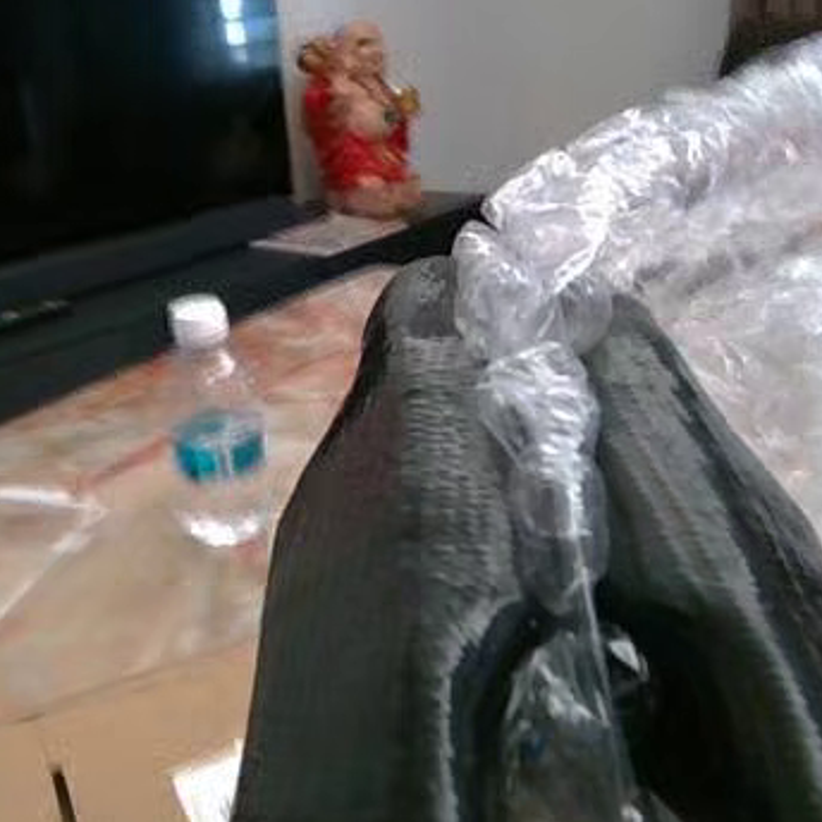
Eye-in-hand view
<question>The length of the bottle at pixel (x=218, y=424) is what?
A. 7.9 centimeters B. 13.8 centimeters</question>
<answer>B</answer>
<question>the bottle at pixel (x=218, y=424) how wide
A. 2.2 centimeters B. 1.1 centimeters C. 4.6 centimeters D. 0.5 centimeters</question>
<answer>C</answer>
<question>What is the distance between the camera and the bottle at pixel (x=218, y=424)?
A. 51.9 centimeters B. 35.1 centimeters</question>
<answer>A</answer>
